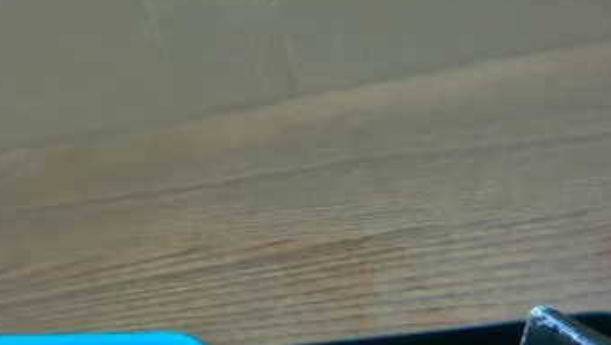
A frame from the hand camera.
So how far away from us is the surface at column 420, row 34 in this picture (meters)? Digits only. 0.601
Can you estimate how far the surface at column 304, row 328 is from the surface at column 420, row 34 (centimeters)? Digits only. 35.8
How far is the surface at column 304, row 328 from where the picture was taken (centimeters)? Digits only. 35.8
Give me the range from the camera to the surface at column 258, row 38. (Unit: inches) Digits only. 24.9
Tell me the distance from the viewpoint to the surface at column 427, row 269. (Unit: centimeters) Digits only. 37.7
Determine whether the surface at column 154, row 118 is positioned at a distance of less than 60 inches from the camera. yes
